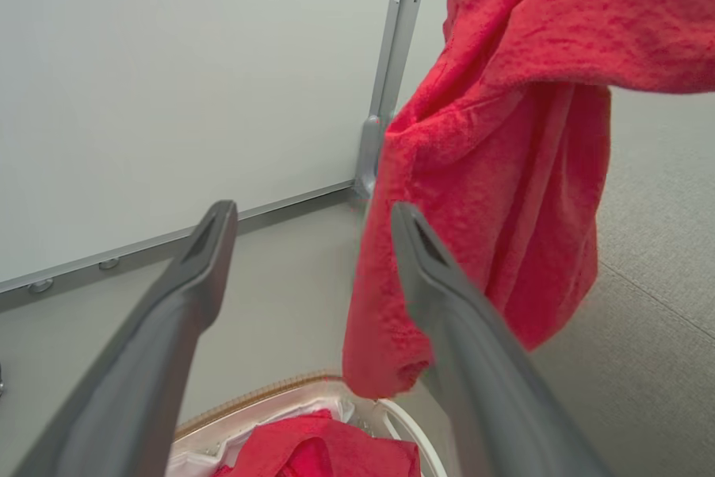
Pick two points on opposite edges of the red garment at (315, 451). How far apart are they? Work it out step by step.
Real size ~ 17.7 cm
Edges: (240, 451), (417, 451)
Apparent size = 417 - 240 = 177 px
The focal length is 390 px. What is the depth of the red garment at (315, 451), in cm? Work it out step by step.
Distance from the camera = focal length * real size / apparent size = 390 * 17.7 / 177 = 39.0 cm
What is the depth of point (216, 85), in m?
0.610
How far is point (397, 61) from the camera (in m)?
0.799
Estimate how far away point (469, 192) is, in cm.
16.9
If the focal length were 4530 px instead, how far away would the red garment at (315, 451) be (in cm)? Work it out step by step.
Distance from the camera = focal length * real size / apparent size = 4530 * 17.7 / 177 = 453.0 cm
